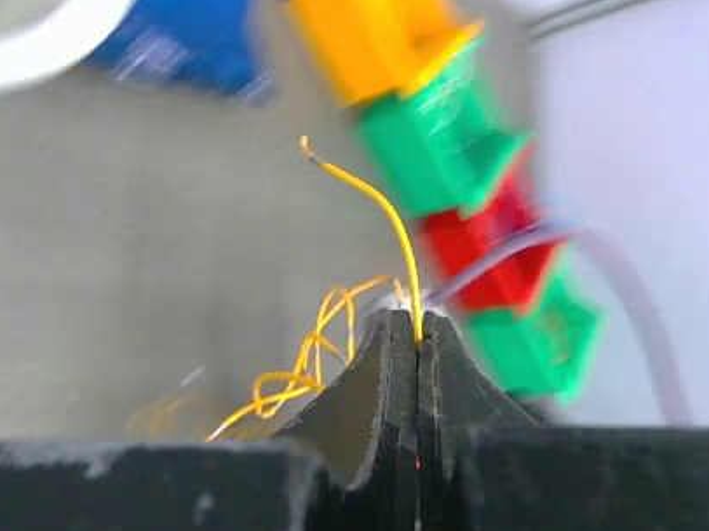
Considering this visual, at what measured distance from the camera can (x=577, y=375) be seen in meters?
0.713

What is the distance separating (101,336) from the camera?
0.417m

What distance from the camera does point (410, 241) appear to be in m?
0.648

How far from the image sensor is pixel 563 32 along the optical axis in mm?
968

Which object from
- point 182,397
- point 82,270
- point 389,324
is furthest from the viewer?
point 182,397

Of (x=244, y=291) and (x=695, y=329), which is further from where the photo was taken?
(x=695, y=329)

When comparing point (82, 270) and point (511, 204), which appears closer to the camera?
point (82, 270)

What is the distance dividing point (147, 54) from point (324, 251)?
0.205m

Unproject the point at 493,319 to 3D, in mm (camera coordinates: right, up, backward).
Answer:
(140, -54, -677)

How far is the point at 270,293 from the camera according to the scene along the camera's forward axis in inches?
20.29

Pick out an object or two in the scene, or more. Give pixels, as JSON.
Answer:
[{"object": "yellow strand", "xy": [399, 228]}]

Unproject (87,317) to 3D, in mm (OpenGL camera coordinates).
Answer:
(-152, -30, -413)

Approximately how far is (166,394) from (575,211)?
64.1cm

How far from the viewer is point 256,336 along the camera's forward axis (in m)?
0.501

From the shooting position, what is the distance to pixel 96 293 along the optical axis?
0.418 meters

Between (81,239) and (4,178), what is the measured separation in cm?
5.1

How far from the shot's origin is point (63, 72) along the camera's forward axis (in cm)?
42.0

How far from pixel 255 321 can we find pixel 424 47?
32.7 centimetres
